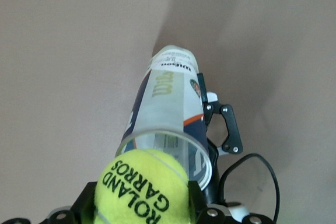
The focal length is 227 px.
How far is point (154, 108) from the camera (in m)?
0.188
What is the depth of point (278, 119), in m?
0.386
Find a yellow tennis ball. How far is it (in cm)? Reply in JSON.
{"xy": [142, 198], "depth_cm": 12.2}
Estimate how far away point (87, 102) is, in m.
0.390
